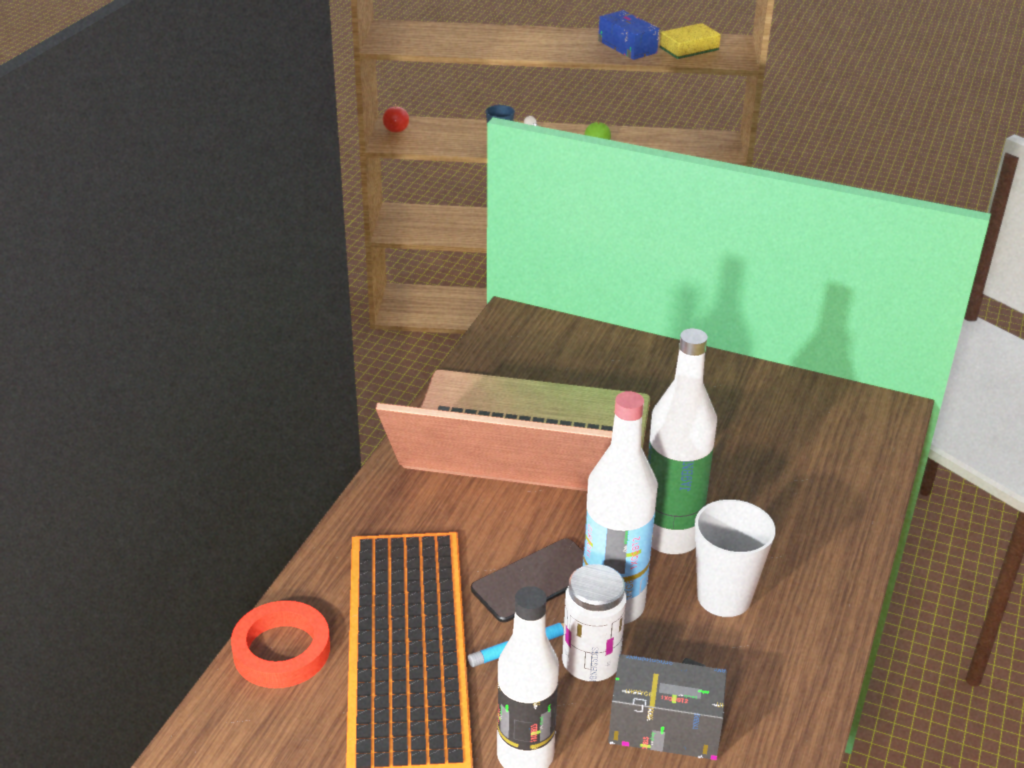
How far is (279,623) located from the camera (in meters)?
1.562

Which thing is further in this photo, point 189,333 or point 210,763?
point 189,333

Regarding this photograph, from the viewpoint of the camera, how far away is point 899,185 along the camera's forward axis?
13.422ft

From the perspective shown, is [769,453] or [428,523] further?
[769,453]

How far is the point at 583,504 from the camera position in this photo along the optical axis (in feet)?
5.711

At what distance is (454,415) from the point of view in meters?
1.601

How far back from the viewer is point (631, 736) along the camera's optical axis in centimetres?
142.4

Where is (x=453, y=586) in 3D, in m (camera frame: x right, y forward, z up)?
(-0.069, 1.601, -0.240)

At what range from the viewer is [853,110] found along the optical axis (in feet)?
14.777

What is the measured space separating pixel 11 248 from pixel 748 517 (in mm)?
876

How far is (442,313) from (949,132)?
6.368 feet

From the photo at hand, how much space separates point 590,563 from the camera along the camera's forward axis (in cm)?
153.8

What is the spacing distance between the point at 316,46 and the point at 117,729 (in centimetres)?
101.3

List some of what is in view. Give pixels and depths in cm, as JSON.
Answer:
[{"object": "keyboard", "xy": [407, 654], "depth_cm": 151.5}, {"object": "jar", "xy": [594, 622], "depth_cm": 144.3}]

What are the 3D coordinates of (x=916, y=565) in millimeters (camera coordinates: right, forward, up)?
(832, 2784, -374)

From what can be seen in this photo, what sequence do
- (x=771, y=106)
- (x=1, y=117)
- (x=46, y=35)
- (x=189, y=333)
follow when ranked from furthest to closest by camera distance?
(x=46, y=35) > (x=771, y=106) > (x=189, y=333) > (x=1, y=117)

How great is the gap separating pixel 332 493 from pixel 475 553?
0.787 metres

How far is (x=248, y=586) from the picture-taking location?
7.143 feet
